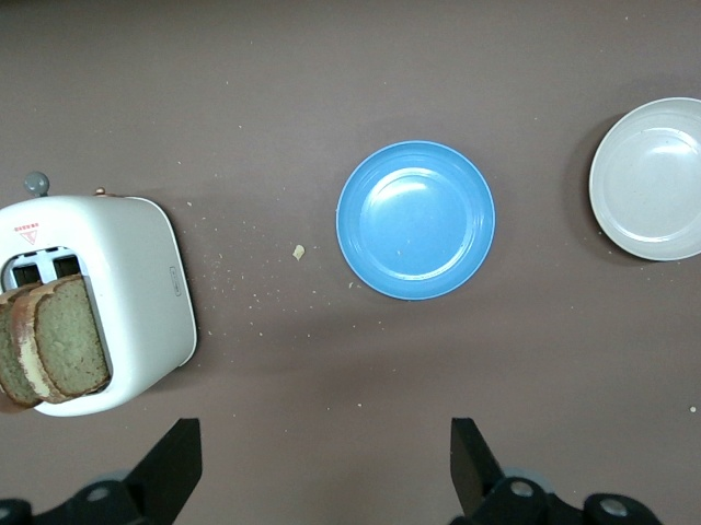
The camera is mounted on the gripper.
| TCP aim correction toward the white toaster seen at <133, 284> | 22 cm to the left, 2 cm up. |
| Euclidean distance to the blue plate seen at <416, 219> from fingertips | 41 cm. |
